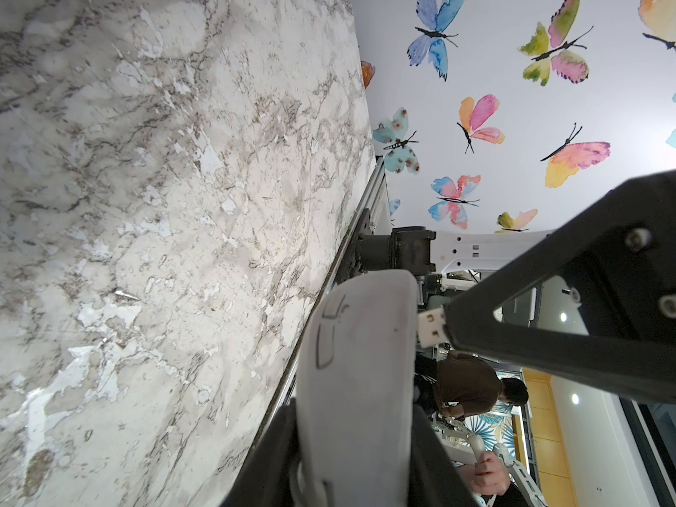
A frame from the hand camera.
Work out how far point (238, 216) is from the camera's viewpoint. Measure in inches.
10.0in
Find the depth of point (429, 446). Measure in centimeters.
7.1cm
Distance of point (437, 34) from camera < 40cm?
no
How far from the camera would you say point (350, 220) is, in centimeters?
51.8cm
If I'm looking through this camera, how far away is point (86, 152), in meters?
0.152m
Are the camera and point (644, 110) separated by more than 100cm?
no
